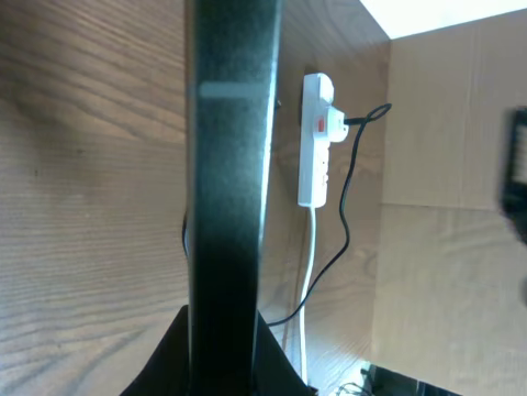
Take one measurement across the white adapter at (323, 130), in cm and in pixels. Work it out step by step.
True size ≈ 20.1 cm
Edge pixels: (321, 206), (326, 76)
Apparent size = sqrt((326 - 321)^2 + (206 - 76)^2) = 130 px
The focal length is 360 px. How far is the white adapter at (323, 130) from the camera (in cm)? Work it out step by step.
Distance = focal length * true size / apparent size = 360 * 20.1 / 130 = 55.7 cm
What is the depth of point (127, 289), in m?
0.326
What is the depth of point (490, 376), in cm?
74.6
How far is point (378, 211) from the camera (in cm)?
88.3
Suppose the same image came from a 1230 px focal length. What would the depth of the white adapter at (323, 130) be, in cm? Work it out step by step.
Distance = focal length * true size / apparent size = 1230 * 20.1 / 130 = 190.2 cm
